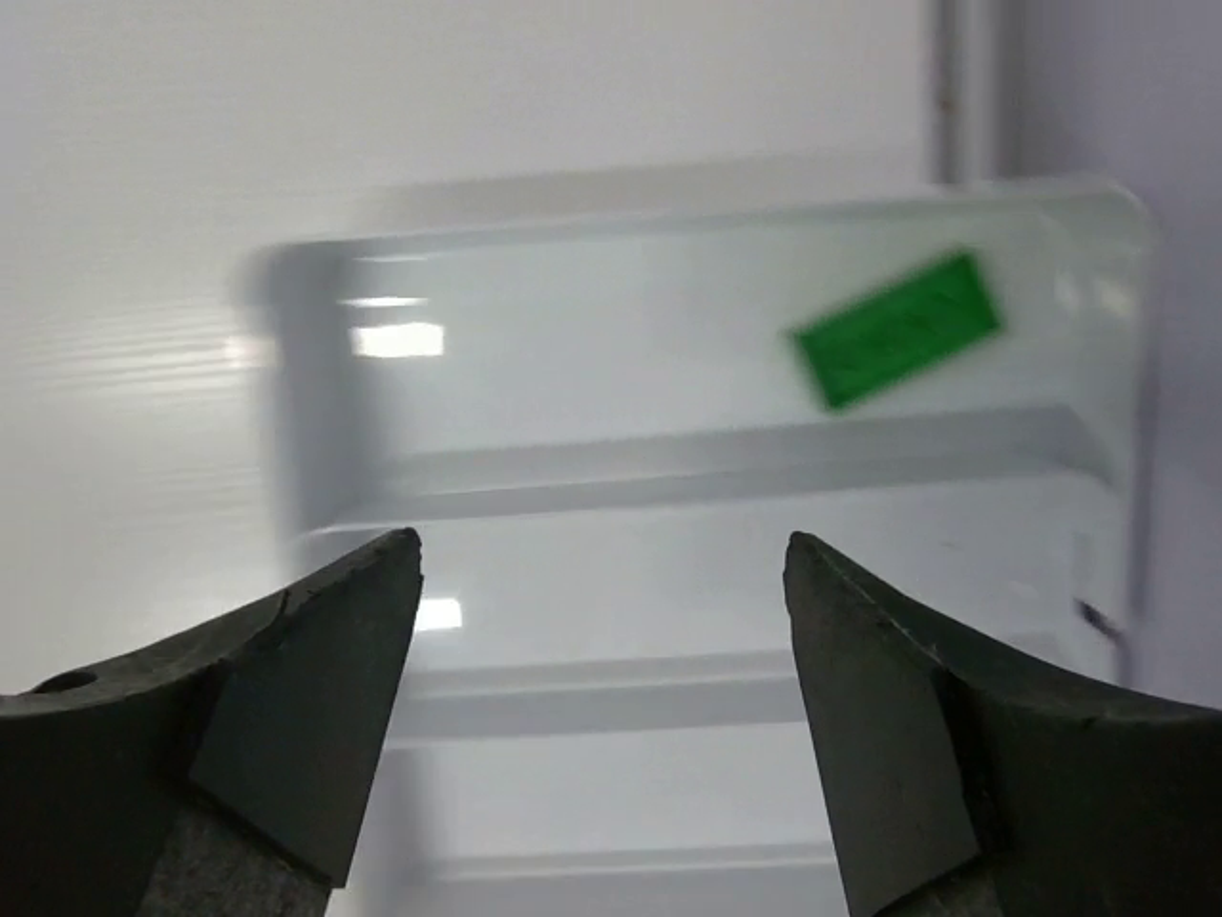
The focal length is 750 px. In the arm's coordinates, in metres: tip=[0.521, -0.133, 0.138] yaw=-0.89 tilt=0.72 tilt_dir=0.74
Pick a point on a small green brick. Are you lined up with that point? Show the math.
Small green brick: at (927, 316)
Spot straight below the gripper: (629, 455)
Offset right in the image ≈ 0.096 m
Offset up in the image ≈ 0.048 m
Image right, in the arm's axes = (cos(yaw), sin(yaw)) = (cos(-0.89), sin(-0.89)) = (0.629, -0.777)
Image up, in the arm's axes = (-sin(yaw), cos(yaw)) = (0.777, 0.629)
Move = offset right * image right + offset up * image up = 0.096 * (0.629, -0.777) + 0.048 * (0.777, 0.629) = (0.098, -0.044) m
New position = tip + move = (0.521, -0.133) + (0.098, -0.044) = (0.619, -0.177) m
Distance to move = sqrt(0.098^2 + (-0.044)^2) = 0.107 m
Lined up (within 0.02 m)? 0.107 >= 0.02, so no
